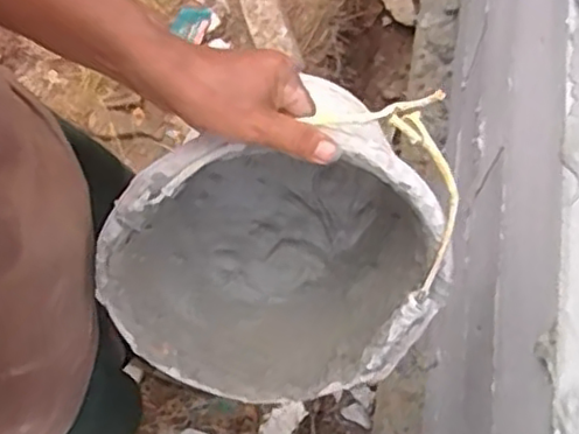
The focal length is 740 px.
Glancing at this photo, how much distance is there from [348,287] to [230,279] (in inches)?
4.49

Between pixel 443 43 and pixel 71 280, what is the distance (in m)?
1.023

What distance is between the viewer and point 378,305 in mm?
634

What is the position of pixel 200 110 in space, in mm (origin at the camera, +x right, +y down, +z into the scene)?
(-55, -66, 460)

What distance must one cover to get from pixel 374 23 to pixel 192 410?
90.4 cm

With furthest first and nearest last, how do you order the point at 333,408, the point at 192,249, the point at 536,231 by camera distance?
the point at 333,408, the point at 192,249, the point at 536,231

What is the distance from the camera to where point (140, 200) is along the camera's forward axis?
52.9cm

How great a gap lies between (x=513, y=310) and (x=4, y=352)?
382 millimetres

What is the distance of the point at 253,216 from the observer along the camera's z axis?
0.720m

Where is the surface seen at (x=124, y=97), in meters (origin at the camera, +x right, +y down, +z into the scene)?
(-0.312, -0.226, 1.405)

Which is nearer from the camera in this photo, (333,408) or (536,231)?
(536,231)

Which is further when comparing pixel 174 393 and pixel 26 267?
pixel 174 393

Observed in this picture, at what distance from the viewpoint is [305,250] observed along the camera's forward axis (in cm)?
72.5

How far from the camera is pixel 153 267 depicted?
0.659 metres

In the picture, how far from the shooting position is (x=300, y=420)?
4.143 ft

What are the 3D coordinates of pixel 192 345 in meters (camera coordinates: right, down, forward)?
(-0.088, 0.117, 0.670)

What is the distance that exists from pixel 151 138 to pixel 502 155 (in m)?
0.859

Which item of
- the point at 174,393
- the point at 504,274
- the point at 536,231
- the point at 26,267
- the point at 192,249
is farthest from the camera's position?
the point at 174,393

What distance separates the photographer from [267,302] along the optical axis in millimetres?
714

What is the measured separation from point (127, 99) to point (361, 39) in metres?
0.530

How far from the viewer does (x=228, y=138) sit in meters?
0.491

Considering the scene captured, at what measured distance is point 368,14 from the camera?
1.531 metres

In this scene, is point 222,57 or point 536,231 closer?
point 222,57
